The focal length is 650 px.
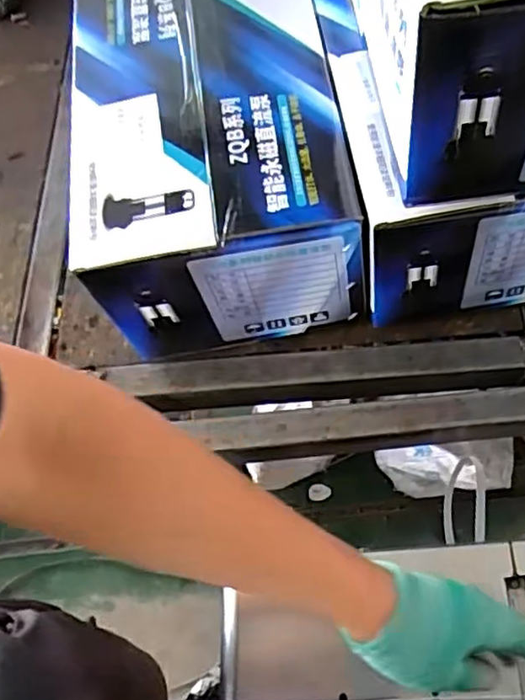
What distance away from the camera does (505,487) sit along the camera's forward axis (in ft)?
3.744

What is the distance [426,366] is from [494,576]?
8.13 inches

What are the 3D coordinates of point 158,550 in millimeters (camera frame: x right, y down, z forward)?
(-58, 118, 397)

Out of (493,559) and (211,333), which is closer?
(493,559)

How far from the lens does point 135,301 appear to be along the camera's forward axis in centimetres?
58.0

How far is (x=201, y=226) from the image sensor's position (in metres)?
0.525

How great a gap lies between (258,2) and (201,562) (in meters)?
0.543

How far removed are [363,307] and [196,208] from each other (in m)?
0.199

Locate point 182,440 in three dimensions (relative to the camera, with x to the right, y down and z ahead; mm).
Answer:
(-46, 55, 408)

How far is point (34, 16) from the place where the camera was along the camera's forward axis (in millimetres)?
892

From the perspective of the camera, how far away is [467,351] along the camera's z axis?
63.3cm

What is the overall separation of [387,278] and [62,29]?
1.875 feet

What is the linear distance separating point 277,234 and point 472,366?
0.248m

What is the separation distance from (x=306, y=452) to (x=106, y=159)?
0.324 metres

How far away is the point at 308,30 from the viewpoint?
64.7cm

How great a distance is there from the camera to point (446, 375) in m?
0.632

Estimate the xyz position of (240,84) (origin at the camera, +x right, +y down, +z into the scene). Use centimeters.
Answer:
(-1.6, -23.7, 58.5)

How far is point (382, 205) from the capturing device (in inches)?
20.25

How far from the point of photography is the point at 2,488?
378 mm
